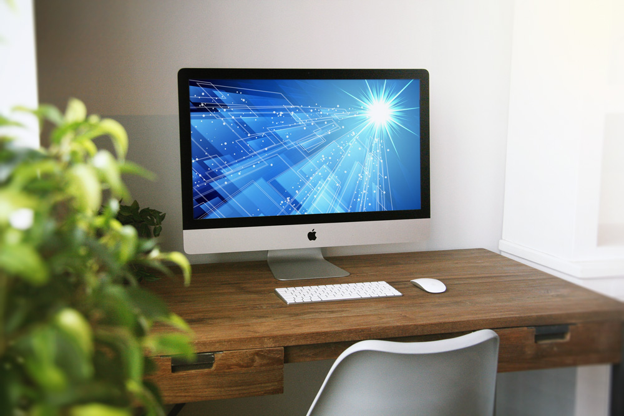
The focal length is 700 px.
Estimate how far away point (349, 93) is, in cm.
177.8
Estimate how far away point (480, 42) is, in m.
2.050
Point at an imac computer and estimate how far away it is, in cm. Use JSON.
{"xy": [301, 161], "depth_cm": 176.0}
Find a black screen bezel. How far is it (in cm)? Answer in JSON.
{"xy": [297, 75], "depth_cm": 174.3}
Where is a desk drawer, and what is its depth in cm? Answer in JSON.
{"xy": [223, 377], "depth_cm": 140.5}
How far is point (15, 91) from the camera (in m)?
1.186
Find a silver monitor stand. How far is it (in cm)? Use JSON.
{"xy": [301, 264], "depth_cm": 184.5}
